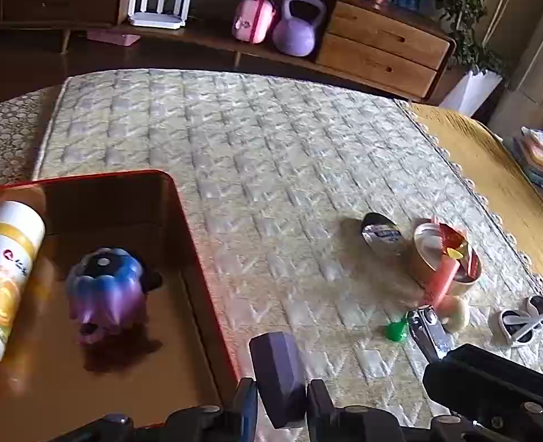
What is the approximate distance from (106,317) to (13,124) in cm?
32.0

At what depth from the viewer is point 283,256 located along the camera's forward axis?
0.339 meters

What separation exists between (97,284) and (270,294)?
13.4 cm

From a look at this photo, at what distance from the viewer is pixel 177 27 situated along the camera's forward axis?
5.330 ft

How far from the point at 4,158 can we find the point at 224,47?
1415 mm

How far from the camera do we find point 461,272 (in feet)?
1.141

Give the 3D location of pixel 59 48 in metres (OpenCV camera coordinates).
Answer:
(-0.945, -0.818, 1.634)

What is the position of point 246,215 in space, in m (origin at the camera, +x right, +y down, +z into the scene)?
(-0.022, -0.005, 0.365)

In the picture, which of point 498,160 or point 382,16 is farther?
point 382,16

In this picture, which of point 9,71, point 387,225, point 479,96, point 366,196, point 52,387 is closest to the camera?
point 52,387

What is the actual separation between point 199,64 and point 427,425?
174.6cm

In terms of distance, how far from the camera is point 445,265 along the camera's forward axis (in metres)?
0.321

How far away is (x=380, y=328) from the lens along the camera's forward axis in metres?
0.308

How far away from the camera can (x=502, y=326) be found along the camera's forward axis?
13.26 inches

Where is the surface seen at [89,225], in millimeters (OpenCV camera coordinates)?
(-135, 0, 294)

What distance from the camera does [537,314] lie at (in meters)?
0.357

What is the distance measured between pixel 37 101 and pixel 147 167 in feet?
0.668

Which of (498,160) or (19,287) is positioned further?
(498,160)

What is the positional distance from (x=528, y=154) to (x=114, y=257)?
2.285 ft

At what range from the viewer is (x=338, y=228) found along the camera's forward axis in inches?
15.08

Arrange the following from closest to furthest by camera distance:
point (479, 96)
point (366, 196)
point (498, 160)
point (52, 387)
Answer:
point (52, 387)
point (366, 196)
point (498, 160)
point (479, 96)

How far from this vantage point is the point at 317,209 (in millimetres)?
396

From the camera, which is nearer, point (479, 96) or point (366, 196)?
point (366, 196)
